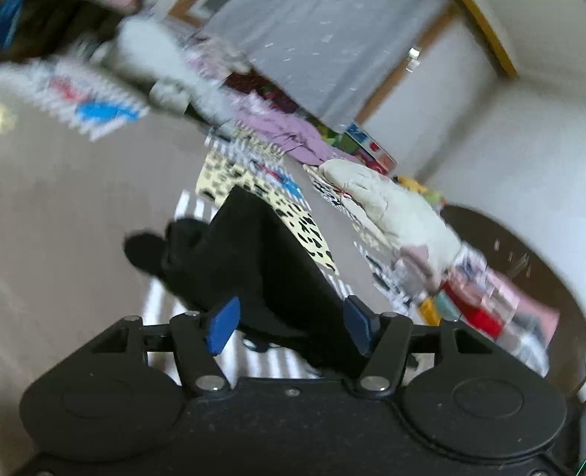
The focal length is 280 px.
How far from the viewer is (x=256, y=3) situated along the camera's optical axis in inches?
47.88

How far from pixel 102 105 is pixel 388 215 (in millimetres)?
1110

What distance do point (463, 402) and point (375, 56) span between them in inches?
76.13

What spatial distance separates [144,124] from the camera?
46.8 centimetres

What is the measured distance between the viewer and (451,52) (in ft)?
5.125

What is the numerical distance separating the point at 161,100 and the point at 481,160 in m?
2.066

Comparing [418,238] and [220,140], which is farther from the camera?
[418,238]

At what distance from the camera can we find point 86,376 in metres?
0.050

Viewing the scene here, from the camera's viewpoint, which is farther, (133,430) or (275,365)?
(275,365)

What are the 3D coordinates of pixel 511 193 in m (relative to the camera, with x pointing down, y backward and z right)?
(-0.286, -1.371, 1.418)

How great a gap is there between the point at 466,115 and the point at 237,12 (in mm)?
1962

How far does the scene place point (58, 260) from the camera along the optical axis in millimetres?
155

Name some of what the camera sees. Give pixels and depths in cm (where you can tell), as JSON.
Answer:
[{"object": "black garment", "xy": [261, 257]}, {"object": "patterned bedspread", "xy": [67, 205], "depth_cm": 19.8}, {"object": "cream quilt", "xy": [388, 205], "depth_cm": 119.2}]

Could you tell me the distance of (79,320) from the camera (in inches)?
5.51

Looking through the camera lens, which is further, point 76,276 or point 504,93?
point 504,93

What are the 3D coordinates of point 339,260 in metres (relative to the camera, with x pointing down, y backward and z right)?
(0.050, -0.602, 0.102)

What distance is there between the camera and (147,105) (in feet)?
1.862

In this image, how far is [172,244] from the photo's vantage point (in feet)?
0.847
